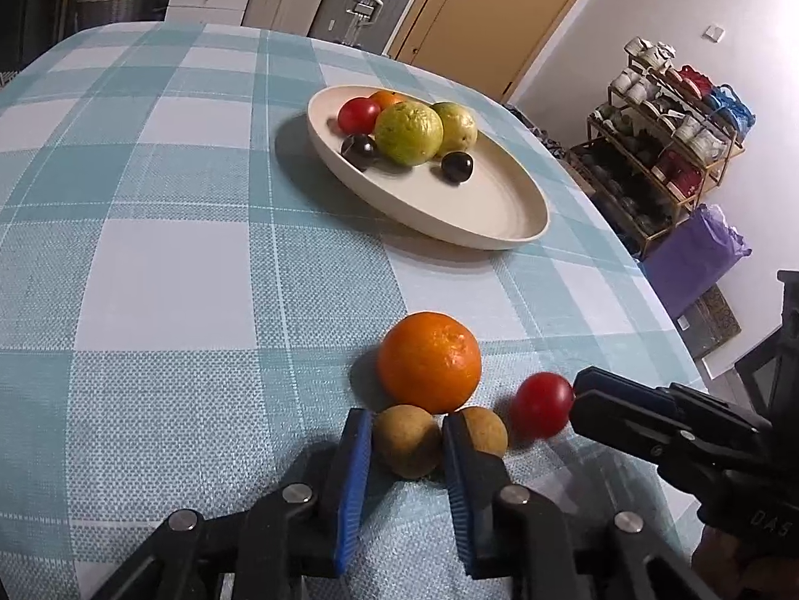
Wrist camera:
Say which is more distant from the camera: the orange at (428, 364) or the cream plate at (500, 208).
the cream plate
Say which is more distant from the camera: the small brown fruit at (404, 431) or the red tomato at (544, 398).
the red tomato
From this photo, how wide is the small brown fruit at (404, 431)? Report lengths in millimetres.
about 22 mm
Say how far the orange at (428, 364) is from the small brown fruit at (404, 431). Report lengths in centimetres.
about 2.6 cm
